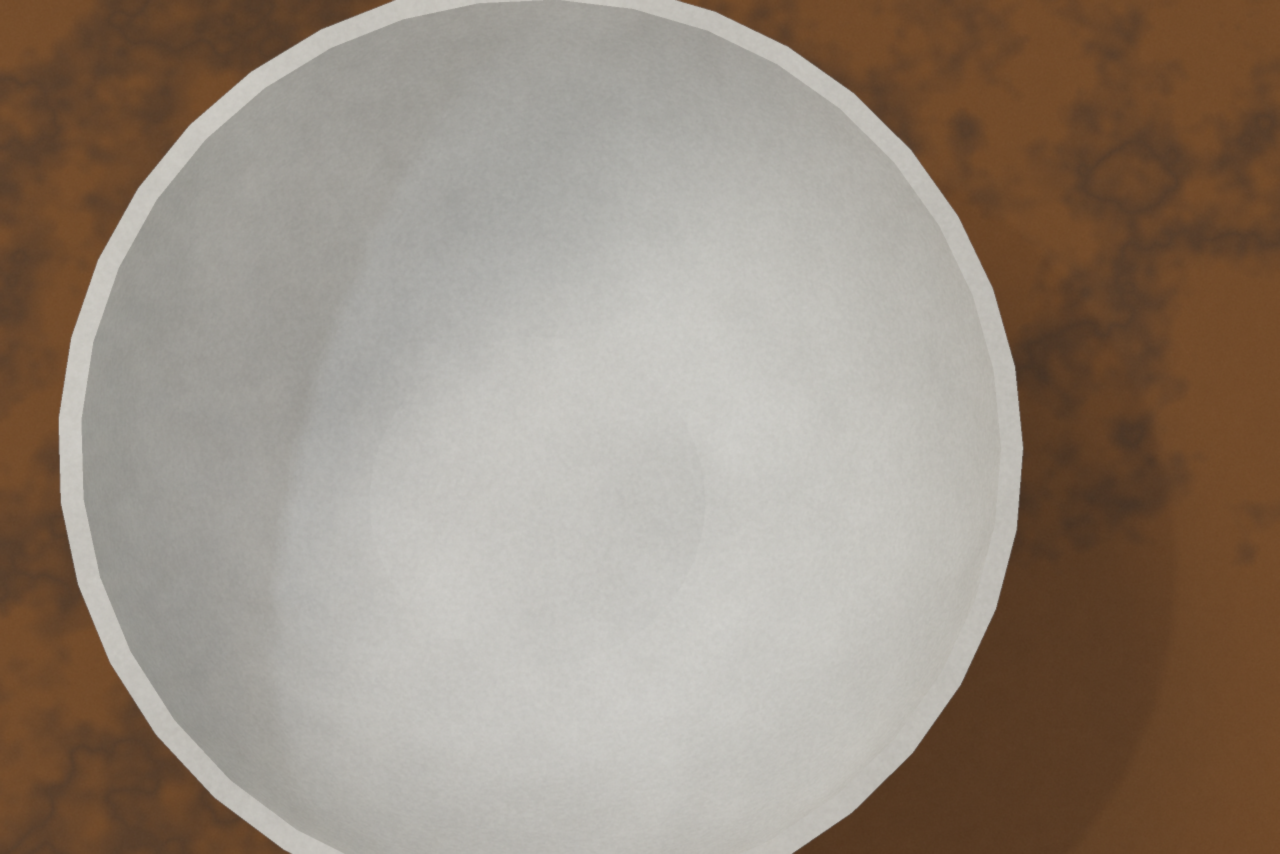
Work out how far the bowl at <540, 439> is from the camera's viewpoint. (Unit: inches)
About 17.0 inches from the camera.
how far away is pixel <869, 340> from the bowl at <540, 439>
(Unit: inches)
Straight line: 2.1 inches.
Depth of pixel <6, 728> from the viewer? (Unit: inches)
Looks like 16.6 inches.
